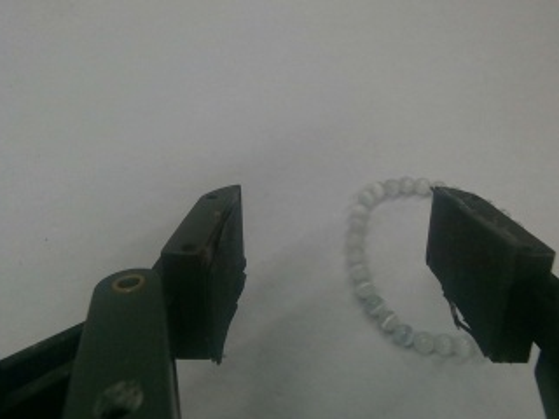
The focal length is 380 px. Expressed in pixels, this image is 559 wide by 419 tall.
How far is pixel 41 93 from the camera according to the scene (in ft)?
0.561

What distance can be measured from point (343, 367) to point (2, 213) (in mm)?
128

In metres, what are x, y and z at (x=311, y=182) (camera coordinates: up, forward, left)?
(0.010, 0.142, -0.012)

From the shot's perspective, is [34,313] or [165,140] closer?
[34,313]

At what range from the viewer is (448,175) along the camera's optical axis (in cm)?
14.3

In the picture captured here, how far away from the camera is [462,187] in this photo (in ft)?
0.458

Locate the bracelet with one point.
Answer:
(357, 262)

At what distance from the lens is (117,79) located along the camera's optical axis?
0.175 m

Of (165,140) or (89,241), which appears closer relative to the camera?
(89,241)

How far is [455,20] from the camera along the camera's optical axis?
0.195 m

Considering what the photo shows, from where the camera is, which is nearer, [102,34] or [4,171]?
[4,171]

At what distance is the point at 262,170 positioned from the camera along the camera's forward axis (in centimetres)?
14.6

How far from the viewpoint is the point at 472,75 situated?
172 millimetres

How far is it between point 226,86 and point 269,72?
21mm

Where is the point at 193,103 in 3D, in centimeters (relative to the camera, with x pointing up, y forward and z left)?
(4.6, 16.5, 3.7)

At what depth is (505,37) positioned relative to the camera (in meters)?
0.187

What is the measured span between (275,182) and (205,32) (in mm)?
100

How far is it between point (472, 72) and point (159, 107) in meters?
0.144
